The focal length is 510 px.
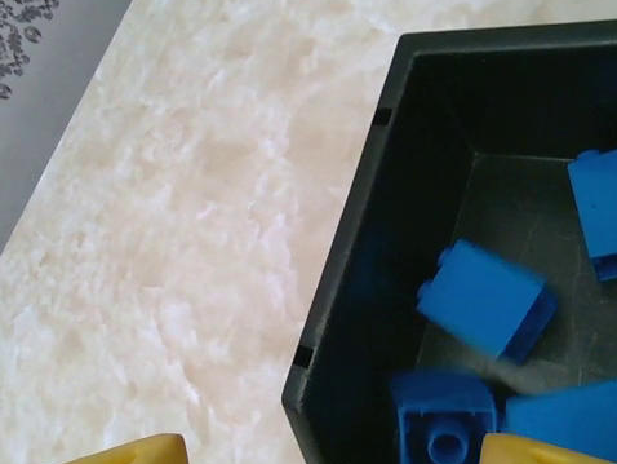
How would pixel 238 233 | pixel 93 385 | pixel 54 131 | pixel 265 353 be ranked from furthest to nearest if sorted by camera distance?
pixel 54 131 → pixel 93 385 → pixel 238 233 → pixel 265 353

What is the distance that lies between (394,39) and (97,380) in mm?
293

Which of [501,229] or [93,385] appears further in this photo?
[93,385]

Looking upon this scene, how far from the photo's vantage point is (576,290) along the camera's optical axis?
0.649ft

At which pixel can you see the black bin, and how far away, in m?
[343,275], 0.173 m

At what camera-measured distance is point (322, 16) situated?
342mm

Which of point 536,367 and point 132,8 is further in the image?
point 132,8

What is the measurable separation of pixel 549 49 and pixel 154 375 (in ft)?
0.911

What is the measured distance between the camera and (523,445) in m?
0.079

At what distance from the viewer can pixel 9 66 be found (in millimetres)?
489

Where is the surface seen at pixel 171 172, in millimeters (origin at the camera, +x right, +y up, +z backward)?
(-100, 43, -378)

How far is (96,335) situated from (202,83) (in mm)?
200

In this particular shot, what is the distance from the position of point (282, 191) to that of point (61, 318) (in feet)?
0.701

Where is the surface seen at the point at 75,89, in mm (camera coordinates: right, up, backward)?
(-236, 143, -533)

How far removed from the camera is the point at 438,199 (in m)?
0.218

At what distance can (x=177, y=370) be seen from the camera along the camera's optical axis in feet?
1.015

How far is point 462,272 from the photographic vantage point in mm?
194

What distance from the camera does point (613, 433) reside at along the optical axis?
149mm
